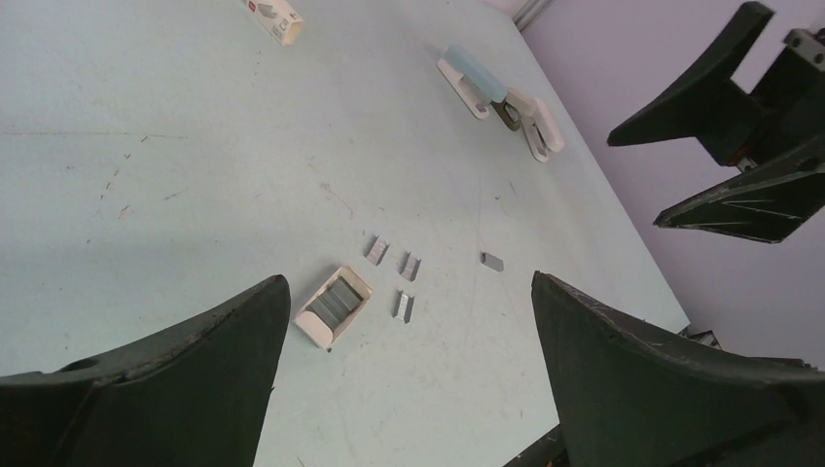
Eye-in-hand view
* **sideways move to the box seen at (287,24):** Left by 121 mm.
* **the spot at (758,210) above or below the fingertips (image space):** Above.
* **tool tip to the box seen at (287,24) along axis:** 335 mm.
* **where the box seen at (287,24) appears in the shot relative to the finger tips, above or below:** Above.
